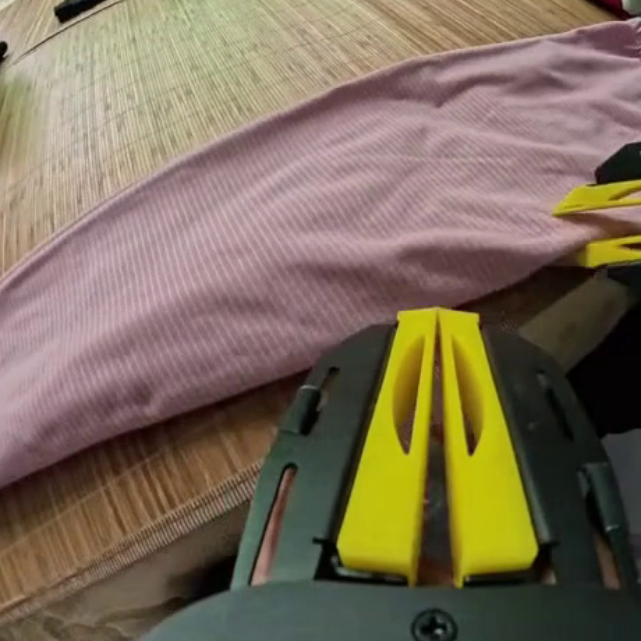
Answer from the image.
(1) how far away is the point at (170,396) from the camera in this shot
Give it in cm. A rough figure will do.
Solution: Maybe 25 cm.
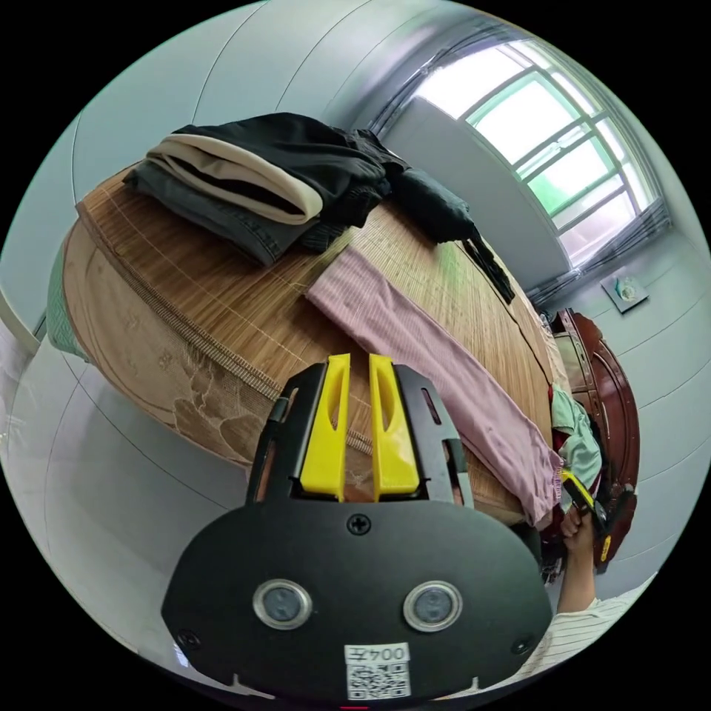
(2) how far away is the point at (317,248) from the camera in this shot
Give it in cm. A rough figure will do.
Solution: Maybe 28 cm.
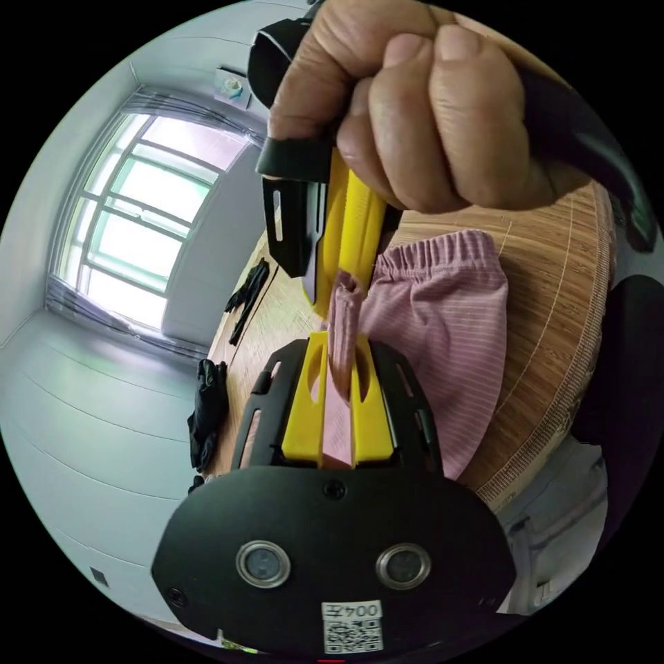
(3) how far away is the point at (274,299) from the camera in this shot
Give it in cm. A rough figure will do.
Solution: Maybe 66 cm.
